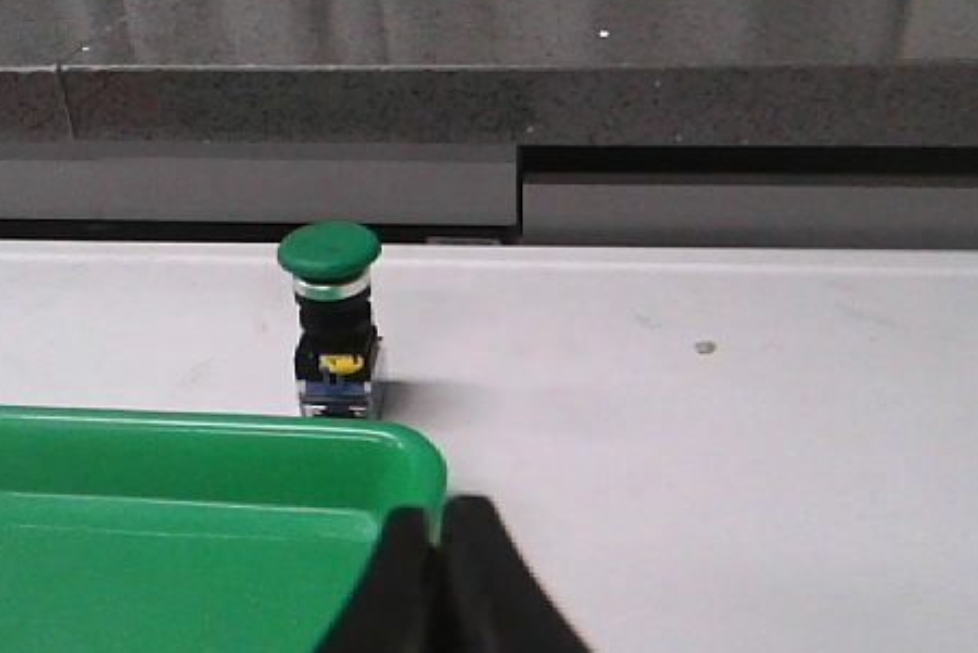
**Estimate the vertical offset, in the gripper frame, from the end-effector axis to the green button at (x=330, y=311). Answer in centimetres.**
7.4 cm down

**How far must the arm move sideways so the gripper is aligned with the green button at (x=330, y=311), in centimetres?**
4.1 cm left

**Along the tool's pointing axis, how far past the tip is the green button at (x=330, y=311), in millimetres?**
268 mm

